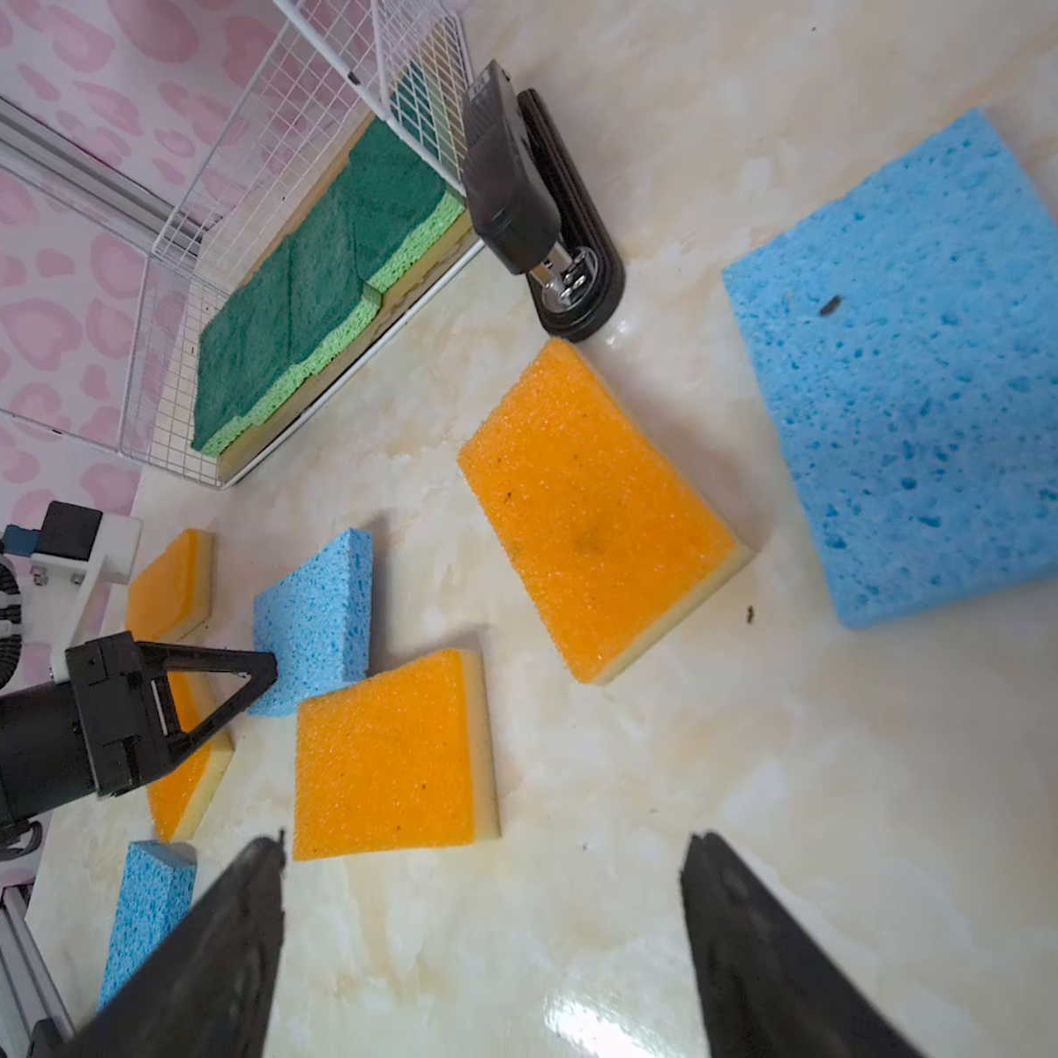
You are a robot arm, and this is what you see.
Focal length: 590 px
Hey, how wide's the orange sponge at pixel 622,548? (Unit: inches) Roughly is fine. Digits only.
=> 3
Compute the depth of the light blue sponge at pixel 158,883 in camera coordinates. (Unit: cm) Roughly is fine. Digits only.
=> 38
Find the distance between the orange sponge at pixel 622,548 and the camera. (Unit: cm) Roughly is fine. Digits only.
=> 20
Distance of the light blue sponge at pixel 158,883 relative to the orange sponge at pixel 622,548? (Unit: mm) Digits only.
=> 371
